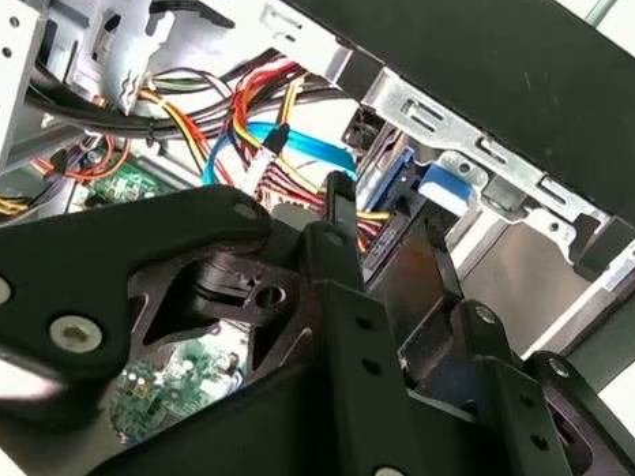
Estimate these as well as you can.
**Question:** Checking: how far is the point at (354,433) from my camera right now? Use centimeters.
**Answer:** 6.8 cm

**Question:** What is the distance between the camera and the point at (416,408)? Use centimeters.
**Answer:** 9.0 cm

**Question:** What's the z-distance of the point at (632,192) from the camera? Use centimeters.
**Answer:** 14.8 cm

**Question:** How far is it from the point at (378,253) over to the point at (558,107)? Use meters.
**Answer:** 0.070 m

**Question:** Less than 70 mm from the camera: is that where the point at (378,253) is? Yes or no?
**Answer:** no

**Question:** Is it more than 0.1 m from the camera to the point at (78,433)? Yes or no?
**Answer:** no

